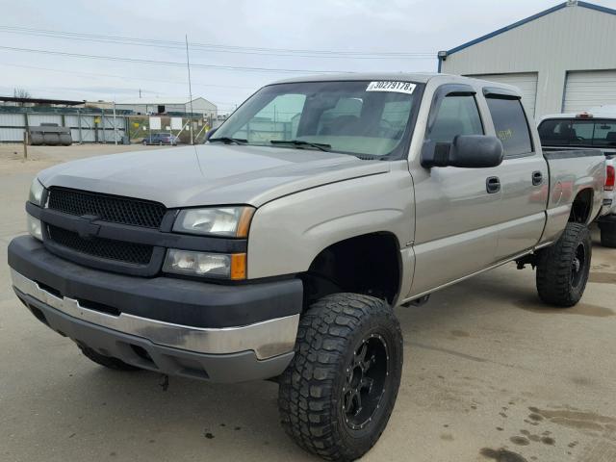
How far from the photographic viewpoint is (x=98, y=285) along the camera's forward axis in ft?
7.82

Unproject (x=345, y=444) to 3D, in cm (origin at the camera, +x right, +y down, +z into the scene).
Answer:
(17, 96, 259)

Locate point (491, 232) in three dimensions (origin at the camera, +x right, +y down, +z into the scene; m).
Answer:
(1.22, 0.01, 3.82)

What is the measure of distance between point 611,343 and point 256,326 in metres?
3.31

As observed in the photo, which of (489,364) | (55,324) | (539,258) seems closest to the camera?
(55,324)

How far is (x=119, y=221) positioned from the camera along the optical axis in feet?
8.17

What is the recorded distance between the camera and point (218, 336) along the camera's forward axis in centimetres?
218

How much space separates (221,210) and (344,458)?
1.29 m

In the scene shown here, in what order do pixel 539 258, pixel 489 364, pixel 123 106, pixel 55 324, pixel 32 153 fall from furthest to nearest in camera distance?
1. pixel 123 106
2. pixel 32 153
3. pixel 539 258
4. pixel 489 364
5. pixel 55 324

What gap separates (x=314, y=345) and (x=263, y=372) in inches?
10.5

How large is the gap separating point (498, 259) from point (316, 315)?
6.66 feet

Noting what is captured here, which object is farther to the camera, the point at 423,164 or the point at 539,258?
the point at 539,258

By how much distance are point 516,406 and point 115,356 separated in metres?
2.23

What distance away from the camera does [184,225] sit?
229 cm

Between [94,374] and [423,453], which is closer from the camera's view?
[423,453]

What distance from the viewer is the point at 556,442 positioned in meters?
2.92

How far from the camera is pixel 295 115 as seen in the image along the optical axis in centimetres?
378

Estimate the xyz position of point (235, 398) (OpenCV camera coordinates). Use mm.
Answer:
(-427, 987, 3367)

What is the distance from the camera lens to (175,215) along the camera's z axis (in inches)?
91.2

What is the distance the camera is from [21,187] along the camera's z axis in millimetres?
12828

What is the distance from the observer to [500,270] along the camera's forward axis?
21.9ft

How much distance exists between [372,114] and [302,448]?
190 centimetres
